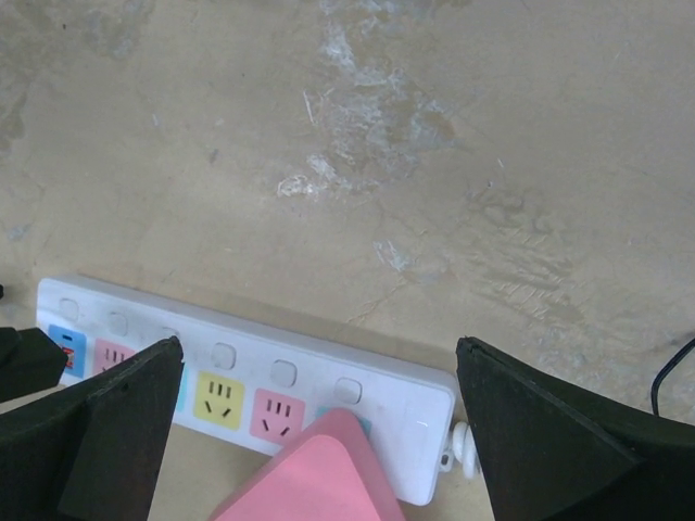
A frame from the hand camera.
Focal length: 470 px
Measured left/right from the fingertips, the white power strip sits 34 millimeters to the left.
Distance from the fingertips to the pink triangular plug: 147 millimeters.
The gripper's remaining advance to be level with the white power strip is 71 millimeters.
